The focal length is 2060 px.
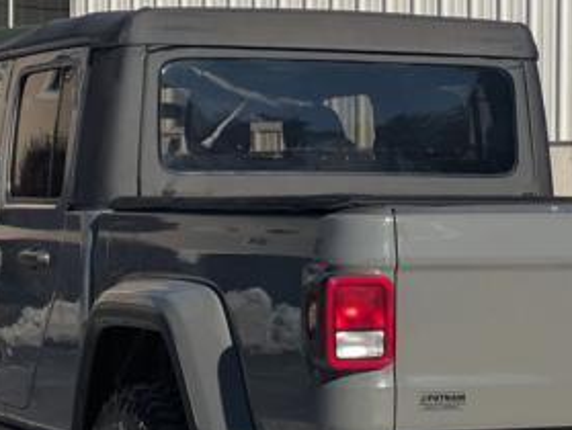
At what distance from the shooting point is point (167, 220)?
6.31 meters

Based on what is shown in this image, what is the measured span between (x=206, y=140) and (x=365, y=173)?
608 millimetres

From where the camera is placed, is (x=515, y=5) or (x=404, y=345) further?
(x=515, y=5)

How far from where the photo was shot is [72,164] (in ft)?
23.0

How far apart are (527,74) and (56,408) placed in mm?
2176

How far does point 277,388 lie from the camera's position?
18.8ft

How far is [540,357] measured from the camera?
5627 mm

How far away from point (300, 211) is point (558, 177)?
15579 millimetres

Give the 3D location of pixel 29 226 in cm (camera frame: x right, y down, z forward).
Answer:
(-91, 4, 733)

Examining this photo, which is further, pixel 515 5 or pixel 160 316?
pixel 515 5

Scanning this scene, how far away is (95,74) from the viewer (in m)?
7.00

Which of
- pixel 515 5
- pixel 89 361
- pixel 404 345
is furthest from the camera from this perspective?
pixel 515 5

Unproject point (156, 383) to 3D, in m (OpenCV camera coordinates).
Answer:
(-0.40, 0.52, 6.38)

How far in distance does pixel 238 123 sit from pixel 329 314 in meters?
1.88

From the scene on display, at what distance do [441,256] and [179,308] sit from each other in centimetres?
94

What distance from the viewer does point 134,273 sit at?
6.50 meters

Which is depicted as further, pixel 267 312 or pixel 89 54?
pixel 89 54

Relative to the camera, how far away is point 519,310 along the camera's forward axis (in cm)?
559

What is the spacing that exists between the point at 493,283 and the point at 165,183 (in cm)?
171

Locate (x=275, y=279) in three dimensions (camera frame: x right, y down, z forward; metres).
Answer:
(-0.03, 0.18, 5.71)

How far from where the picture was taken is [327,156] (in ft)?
23.8

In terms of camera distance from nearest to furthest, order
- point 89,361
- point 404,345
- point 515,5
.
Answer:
1. point 404,345
2. point 89,361
3. point 515,5

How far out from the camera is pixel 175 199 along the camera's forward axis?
6410 millimetres
